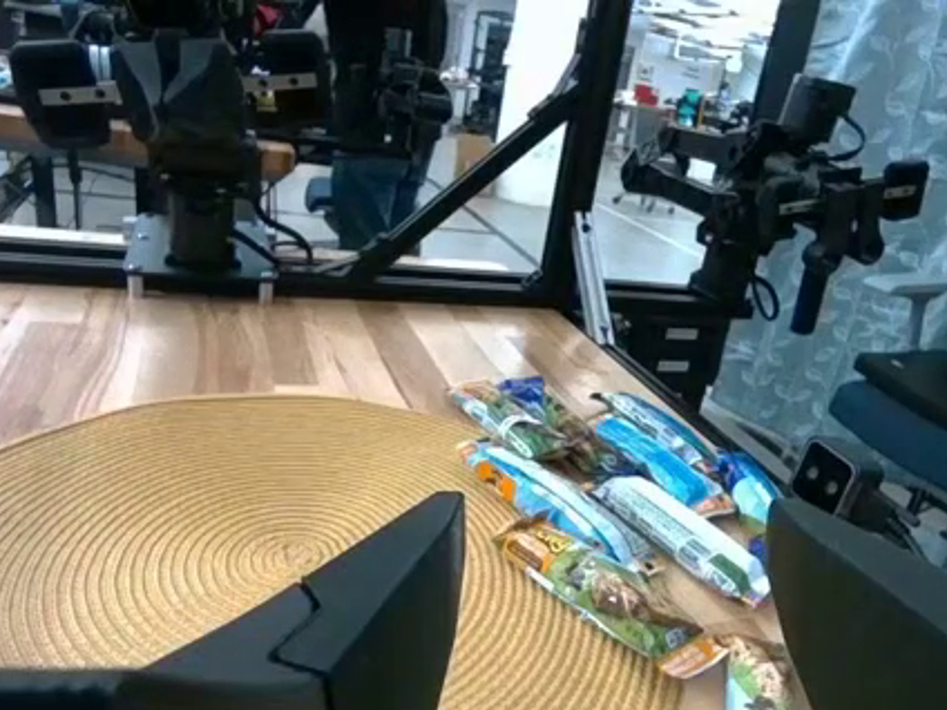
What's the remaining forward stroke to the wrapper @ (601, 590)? 7.9 inches
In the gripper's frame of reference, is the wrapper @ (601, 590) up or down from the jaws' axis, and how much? down by 5.7 inches
